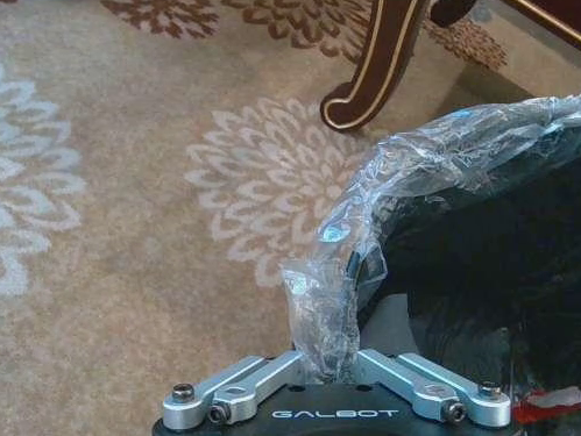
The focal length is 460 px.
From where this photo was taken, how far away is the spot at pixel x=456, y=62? approx. 1181 millimeters
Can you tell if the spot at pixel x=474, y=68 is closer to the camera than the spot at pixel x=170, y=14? nope
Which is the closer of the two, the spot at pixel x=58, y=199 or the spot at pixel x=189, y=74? the spot at pixel x=58, y=199
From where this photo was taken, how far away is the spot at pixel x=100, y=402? approx. 431 millimeters
